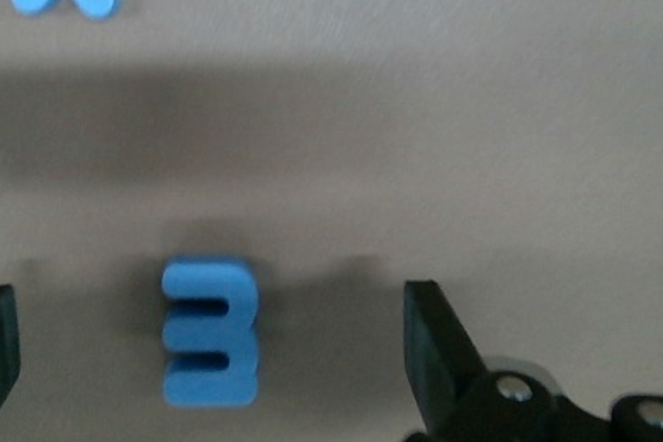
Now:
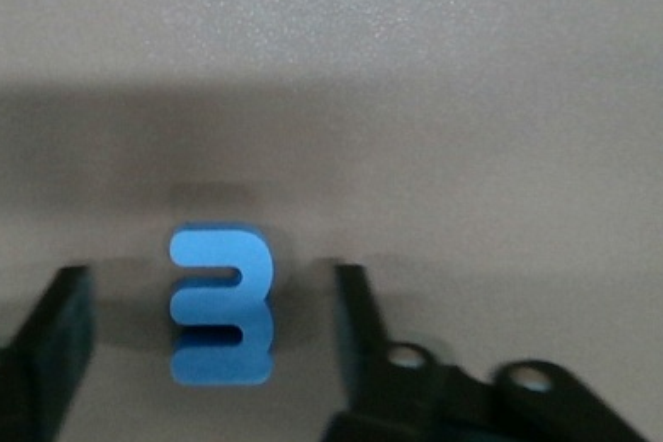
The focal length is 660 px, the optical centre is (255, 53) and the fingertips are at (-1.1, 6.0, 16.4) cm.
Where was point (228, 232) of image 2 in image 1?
[218, 263]
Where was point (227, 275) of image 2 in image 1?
[217, 303]
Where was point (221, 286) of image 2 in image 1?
[212, 314]
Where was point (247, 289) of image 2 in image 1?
[234, 318]
